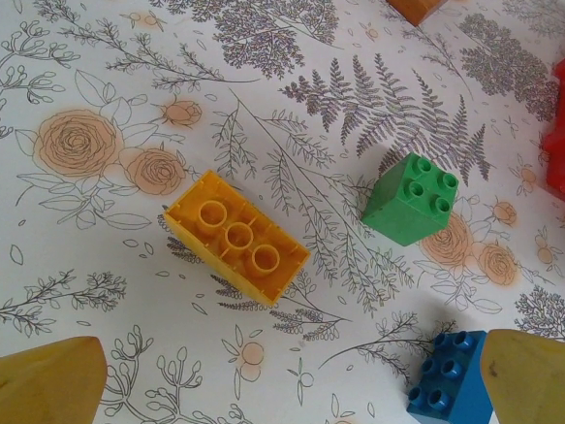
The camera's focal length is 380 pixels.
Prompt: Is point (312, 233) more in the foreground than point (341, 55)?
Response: Yes

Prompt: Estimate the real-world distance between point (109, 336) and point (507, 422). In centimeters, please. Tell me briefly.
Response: About 15.2 cm, straight-line.

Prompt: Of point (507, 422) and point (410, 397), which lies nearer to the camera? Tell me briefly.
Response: point (507, 422)

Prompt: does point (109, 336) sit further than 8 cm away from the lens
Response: Yes

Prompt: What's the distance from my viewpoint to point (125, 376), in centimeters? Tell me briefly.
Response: The camera is 16.2 cm from point (125, 376).

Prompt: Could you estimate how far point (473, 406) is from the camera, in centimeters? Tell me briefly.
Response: Depth: 16.8 cm.

